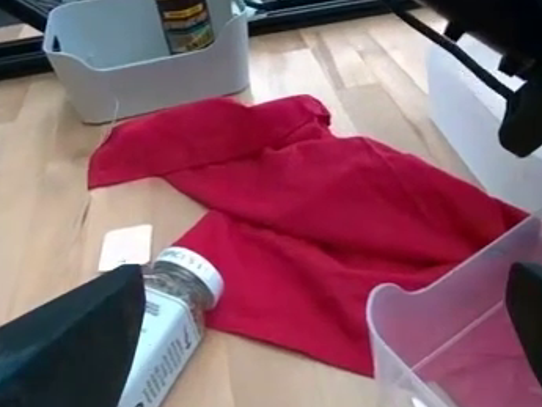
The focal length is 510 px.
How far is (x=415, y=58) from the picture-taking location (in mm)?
546

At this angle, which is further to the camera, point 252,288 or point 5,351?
point 252,288

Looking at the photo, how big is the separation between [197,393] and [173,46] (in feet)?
1.136

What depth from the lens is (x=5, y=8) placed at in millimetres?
572

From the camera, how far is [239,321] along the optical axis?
31.1 centimetres

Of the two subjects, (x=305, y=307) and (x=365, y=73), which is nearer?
(x=305, y=307)

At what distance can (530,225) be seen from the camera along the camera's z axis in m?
0.278

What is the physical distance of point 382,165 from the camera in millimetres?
342

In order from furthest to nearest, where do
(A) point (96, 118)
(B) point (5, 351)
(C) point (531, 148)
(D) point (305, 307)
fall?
(A) point (96, 118), (D) point (305, 307), (C) point (531, 148), (B) point (5, 351)

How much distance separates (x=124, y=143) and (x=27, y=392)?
0.382 m

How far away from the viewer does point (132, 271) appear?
0.346ft

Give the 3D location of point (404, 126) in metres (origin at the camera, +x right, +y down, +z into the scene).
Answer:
(0.119, -0.068, 0.453)

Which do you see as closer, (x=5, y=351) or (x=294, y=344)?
(x=5, y=351)

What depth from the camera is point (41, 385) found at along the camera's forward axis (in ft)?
0.239

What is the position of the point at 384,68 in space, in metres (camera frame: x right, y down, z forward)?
(0.120, -0.143, 0.538)

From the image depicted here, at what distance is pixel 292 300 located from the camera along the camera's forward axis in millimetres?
317

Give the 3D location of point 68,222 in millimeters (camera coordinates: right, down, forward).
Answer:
(-158, 15, 401)

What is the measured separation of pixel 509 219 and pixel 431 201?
0.051m

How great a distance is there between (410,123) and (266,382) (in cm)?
27.4

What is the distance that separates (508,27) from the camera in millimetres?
282

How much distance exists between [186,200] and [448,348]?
0.730ft

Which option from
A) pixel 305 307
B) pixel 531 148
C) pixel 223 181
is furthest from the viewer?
pixel 223 181

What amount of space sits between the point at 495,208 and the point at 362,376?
0.448 ft
